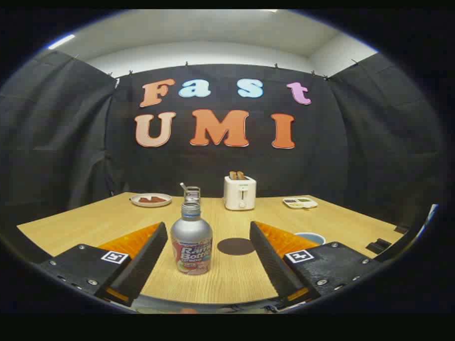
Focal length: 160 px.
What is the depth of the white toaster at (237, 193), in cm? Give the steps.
Physical size: about 12.6 cm
Edge pixels: (224, 193), (255, 193)
Apparent size = 255 - 224 = 31 px
Depth = focal length * physical size / apparent size = 160 * 12.6 / 31 = 65.0 cm
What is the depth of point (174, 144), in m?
0.905
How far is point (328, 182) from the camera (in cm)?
79.3
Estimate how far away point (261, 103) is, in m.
0.832
